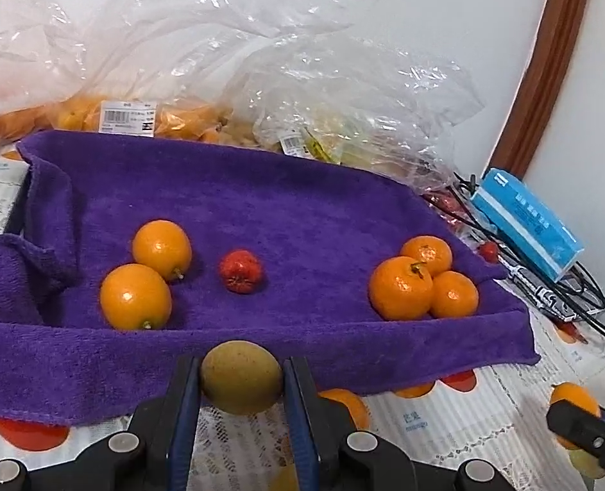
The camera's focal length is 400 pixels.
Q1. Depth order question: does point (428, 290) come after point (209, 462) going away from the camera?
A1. Yes.

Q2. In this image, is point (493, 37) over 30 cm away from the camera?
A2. Yes.

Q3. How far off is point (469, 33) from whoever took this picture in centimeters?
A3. Approx. 53.8 cm.

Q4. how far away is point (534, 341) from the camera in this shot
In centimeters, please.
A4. Approx. 31.2 cm.

